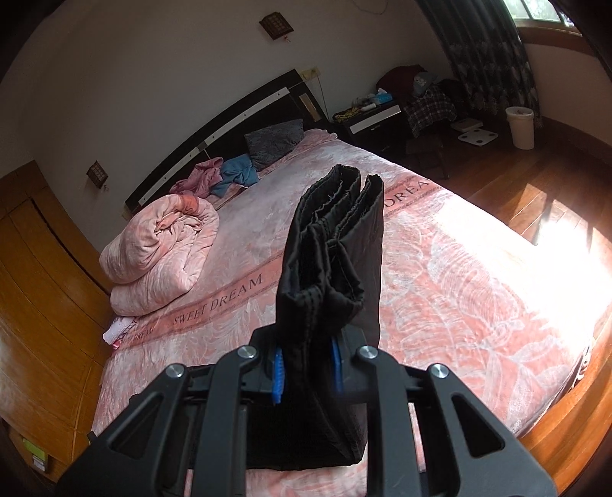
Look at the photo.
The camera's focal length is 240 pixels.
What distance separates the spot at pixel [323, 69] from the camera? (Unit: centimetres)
I'd say 155.8 cm.

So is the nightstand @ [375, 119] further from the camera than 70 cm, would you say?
Yes

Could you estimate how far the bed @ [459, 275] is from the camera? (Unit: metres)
Roughly 0.352 m.

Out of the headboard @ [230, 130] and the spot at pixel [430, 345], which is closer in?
The spot at pixel [430, 345] is closest.

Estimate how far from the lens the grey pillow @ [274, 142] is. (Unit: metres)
Looks like 1.584 m.

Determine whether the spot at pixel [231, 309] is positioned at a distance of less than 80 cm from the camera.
Yes

